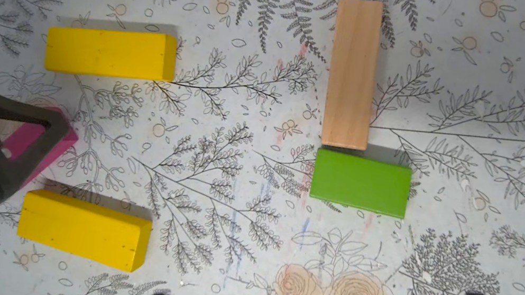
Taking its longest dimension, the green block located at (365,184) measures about 60 millimetres.
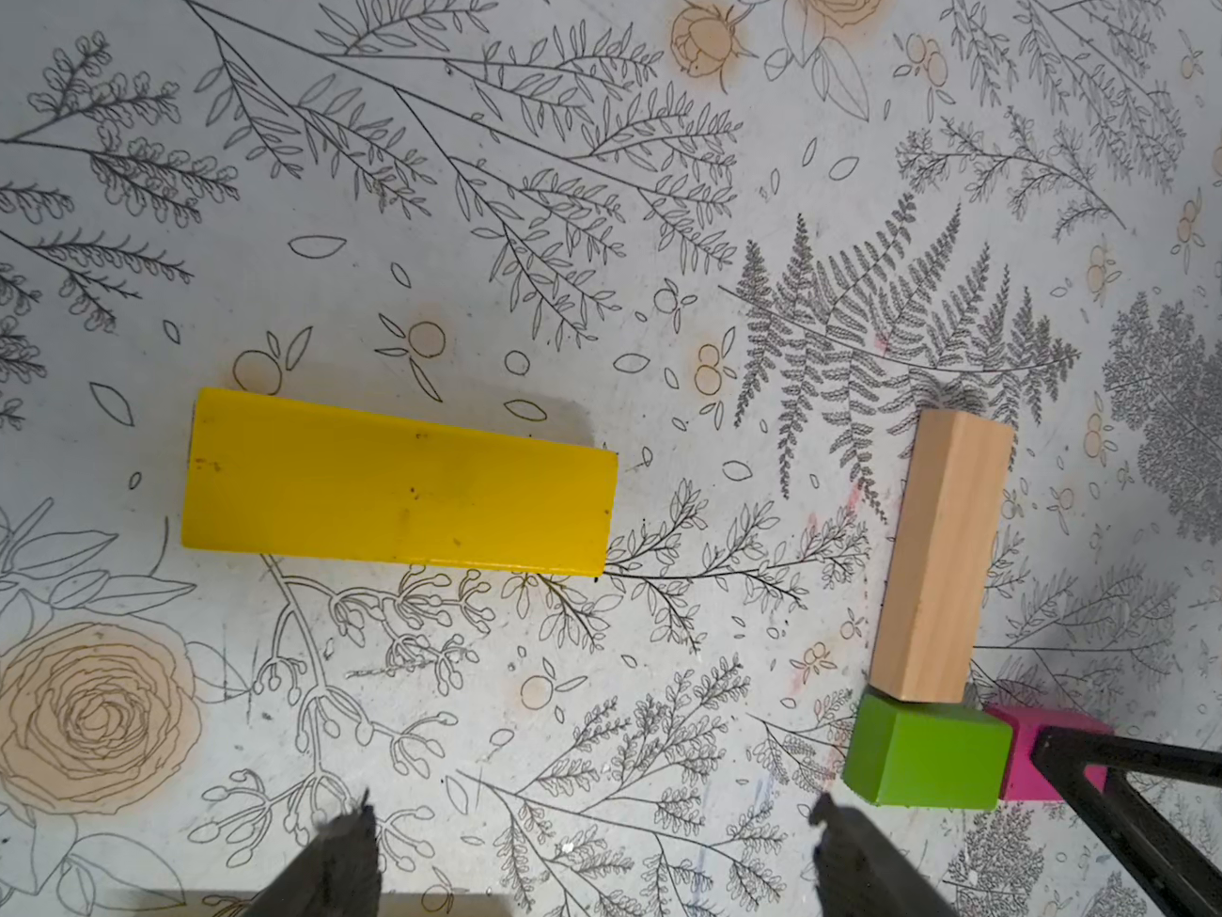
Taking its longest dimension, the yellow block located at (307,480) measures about 88 millimetres.
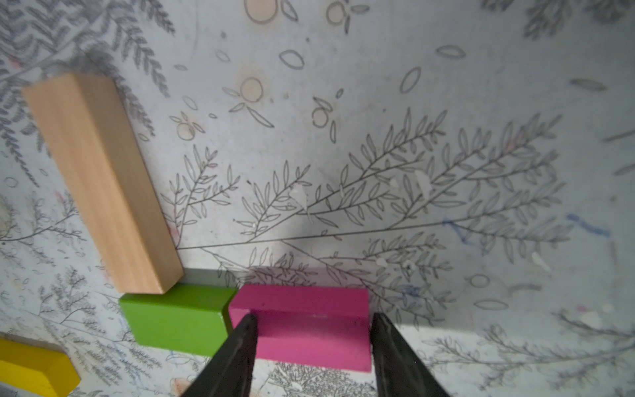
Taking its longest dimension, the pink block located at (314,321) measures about 53 millimetres.
